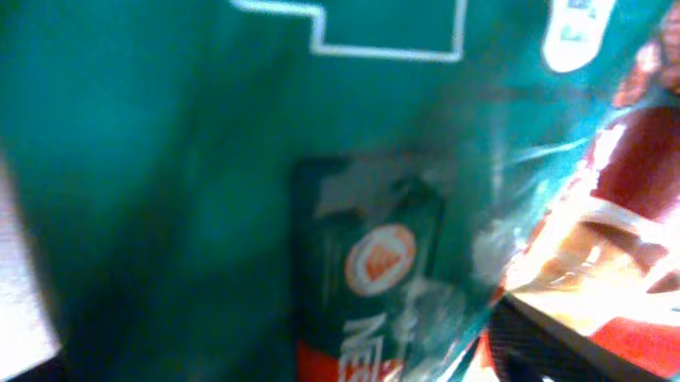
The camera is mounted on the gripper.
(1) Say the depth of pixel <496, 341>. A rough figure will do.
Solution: 0.09 m
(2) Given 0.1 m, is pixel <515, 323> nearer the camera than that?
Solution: yes
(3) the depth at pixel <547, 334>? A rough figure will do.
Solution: 0.07 m
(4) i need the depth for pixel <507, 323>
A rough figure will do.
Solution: 0.08 m
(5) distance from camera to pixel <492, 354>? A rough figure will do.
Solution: 0.09 m
